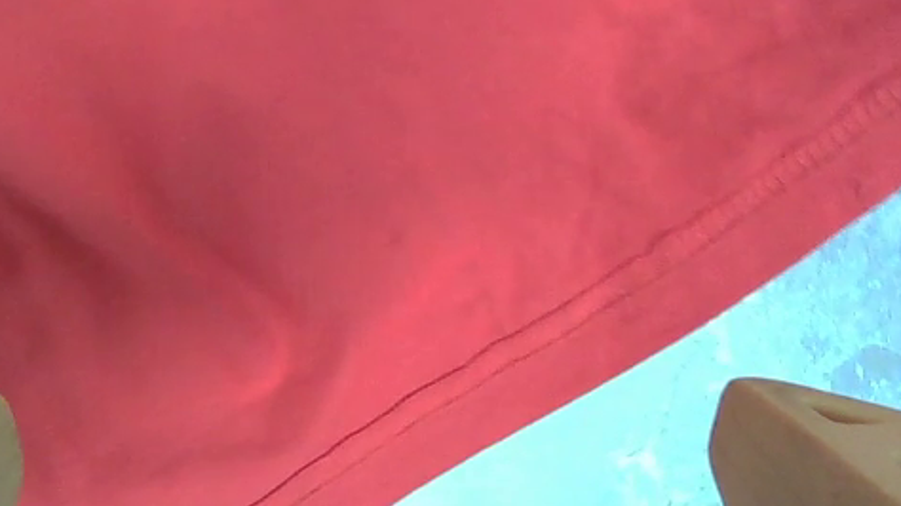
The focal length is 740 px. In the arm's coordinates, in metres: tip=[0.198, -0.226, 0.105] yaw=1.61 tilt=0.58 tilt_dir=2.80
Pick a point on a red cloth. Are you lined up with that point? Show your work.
Red cloth: at (345, 132)
Where the gripper would land: (271, 318)
Error right in the picture ≈ 0.018 m
Error up in the picture ≈ 0.046 m
Picture right, in the arm's axes = (cos(yaw), sin(yaw)) = (cos(1.61), sin(1.61)) = (-0.039, 0.999)
Picture up, in the arm's axes = (-sin(yaw), cos(yaw)) = (-0.999, -0.039)
Move = error right × picture right + error up × picture up = 0.018 × (-0.039, 0.999) + 0.046 × (-0.999, -0.039) = (-0.047, 0.016) m
New position = tip + move = (0.198, -0.226) + (-0.047, 0.016) = (0.151, -0.210) m
Length of the move = √((-0.047)² + 0.016²) = 0.050 m
Lined up (within 0.02 m)? 0.050 ≥ 0.02, so no
